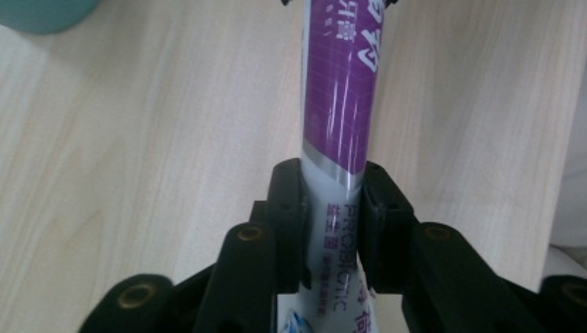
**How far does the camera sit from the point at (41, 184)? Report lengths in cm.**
about 16.7 centimetres

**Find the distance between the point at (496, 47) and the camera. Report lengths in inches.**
about 6.8 inches

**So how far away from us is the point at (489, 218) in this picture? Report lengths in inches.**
about 6.5 inches

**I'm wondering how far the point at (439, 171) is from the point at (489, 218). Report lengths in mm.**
about 37 millimetres

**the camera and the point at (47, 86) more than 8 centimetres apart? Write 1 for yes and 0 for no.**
1

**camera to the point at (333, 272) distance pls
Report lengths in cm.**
about 8.7 centimetres

